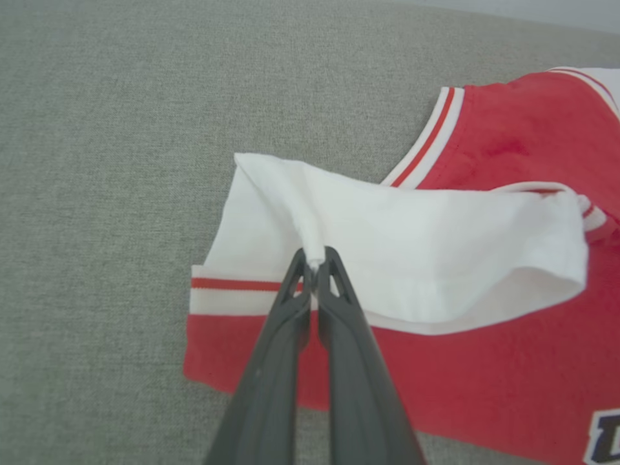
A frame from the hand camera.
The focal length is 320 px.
### At what distance from the camera does the white sleeve near (403, 246) appear? No need to be exact.
Roughly 12cm.

### Has point (91, 423) got more than 5cm of space between it and the camera? (Y/N)
Y.

### the camera and point (30, 26) less than 10cm apart? (Y/N)
N.

### Give the depth of point (103, 146) relative to the camera. No need to be exact.
Roughly 15cm.

### Is the distance from the camera to point (183, 336) smaller than the distance from the camera to point (577, 82)? (Y/N)
Y.

### Depth estimate for point (575, 376), please. No need to be exact.
Roughly 11cm.

### Report the depth value at point (42, 110). No need to be exact.
Roughly 16cm.

### For the log: distance between the white sleeve near (403, 246) and point (183, 336)? No need to be exact.
Roughly 9cm.

